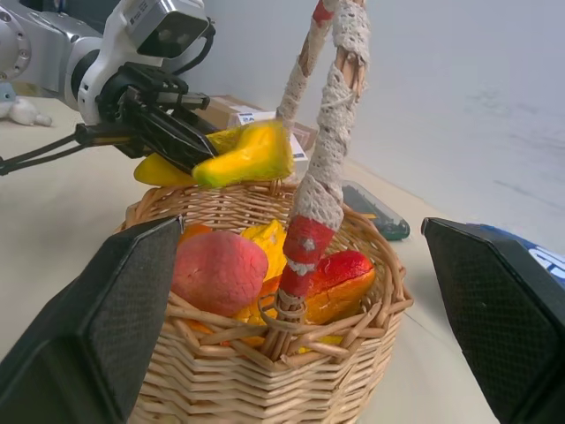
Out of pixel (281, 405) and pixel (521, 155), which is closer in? Pixel (281, 405) and pixel (521, 155) differ in depth, and the closer of them is pixel (281, 405).
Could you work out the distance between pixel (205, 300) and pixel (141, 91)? The estimated distance from pixel (141, 91) to pixel (205, 300) is 0.137 metres.
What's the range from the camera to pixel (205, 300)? In camera coordinates, pixel (205, 300) has a depth of 0.211 metres.
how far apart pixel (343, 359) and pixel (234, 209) The distance of pixel (343, 359) from pixel (234, 209) is about 0.190 metres.
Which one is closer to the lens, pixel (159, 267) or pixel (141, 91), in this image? Comparing how far pixel (159, 267) and pixel (141, 91) are from the camera, the nearer is pixel (159, 267).
